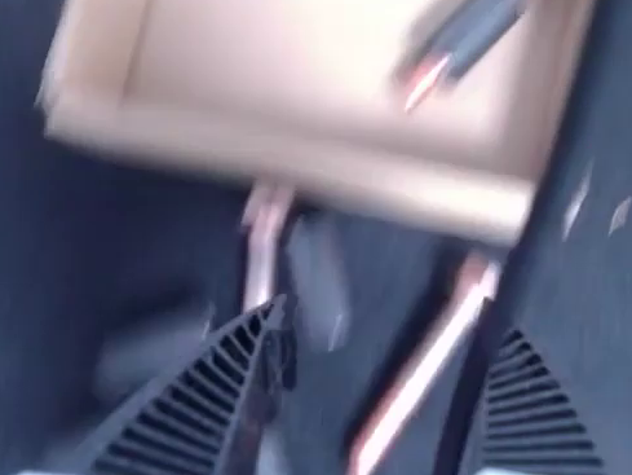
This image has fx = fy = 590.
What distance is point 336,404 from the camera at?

216 mm.

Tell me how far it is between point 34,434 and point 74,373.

27 mm.

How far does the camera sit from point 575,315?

214 mm.

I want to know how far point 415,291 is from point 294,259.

47 mm.

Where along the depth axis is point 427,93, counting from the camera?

220 mm.

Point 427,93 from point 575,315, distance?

97 mm.

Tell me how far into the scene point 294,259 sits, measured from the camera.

221 mm.

